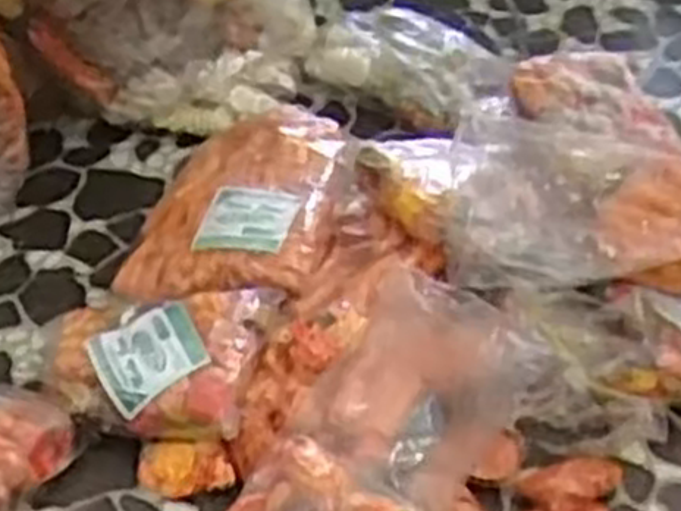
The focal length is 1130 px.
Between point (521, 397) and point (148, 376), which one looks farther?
point (148, 376)

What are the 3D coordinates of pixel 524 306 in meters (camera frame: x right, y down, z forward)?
(0.150, 0.042, 0.927)

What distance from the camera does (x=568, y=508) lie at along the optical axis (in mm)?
841

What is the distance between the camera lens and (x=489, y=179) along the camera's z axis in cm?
99.8

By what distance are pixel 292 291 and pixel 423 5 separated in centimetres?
53.6

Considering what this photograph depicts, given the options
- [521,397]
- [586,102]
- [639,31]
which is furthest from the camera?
[639,31]

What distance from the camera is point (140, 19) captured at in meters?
1.17

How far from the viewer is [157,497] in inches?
35.79

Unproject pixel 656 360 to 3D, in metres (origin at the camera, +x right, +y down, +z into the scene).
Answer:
(0.251, 0.083, 0.901)

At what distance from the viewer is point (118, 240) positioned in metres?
1.18

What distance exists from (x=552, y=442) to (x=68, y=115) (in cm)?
68.7

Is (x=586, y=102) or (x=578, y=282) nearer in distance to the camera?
(x=578, y=282)

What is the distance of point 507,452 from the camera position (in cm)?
88.8

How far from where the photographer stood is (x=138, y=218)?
3.886 ft

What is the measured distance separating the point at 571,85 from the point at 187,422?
48.4cm

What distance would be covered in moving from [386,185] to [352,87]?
0.29 m

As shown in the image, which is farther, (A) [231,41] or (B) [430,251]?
(A) [231,41]

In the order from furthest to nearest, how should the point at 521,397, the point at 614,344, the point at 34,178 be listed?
the point at 34,178
the point at 614,344
the point at 521,397

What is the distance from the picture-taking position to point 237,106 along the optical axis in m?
1.26

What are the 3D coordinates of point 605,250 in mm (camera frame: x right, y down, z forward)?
(219, -4, 942)

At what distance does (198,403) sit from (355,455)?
0.438ft

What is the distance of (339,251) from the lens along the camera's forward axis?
3.348 feet
